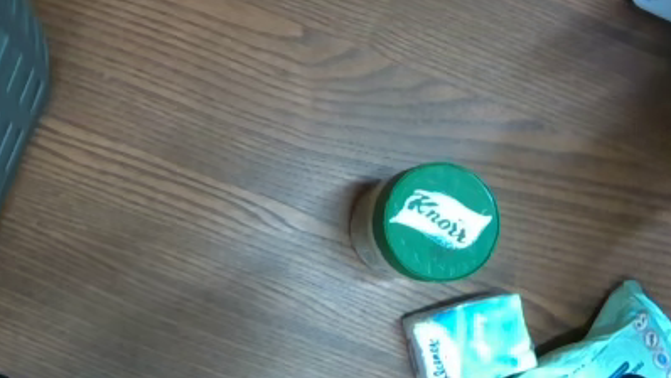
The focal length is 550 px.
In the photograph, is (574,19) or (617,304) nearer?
(617,304)

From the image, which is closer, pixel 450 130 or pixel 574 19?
pixel 450 130

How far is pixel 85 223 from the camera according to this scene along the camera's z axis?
13.63 inches

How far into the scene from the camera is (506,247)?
39.8 centimetres

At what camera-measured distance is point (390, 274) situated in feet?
1.16

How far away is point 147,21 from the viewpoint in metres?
0.37

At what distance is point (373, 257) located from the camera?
0.34 metres

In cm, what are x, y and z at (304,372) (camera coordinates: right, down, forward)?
(-2.1, 12.3, 36.1)

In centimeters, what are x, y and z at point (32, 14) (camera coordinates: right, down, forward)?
(-16.2, -9.4, 28.4)

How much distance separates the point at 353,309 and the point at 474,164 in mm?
134

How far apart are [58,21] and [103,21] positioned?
30 millimetres

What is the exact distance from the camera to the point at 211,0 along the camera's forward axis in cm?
38.0

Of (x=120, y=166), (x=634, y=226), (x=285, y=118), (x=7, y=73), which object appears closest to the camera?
(x=7, y=73)

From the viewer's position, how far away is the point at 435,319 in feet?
1.16

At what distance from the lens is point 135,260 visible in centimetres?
34.9

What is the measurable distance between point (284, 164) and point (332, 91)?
0.06 meters

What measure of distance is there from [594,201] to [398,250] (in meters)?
0.20

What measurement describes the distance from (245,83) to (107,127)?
9.8cm

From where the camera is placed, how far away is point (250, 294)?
36.1 cm

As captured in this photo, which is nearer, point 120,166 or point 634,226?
point 120,166

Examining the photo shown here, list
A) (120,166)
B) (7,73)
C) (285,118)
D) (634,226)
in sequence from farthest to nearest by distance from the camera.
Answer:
(634,226) → (285,118) → (120,166) → (7,73)

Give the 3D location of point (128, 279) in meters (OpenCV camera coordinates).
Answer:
(-0.136, 0.059, 0.347)
